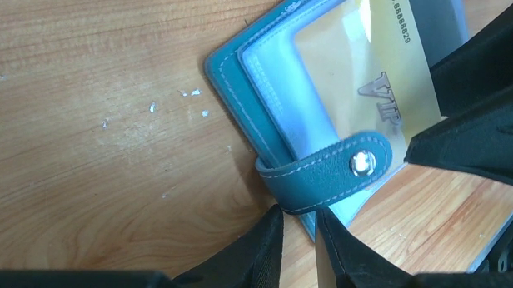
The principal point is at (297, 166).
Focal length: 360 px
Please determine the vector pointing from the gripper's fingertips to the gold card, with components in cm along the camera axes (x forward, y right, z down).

[0.1, 2.6, -6.9]

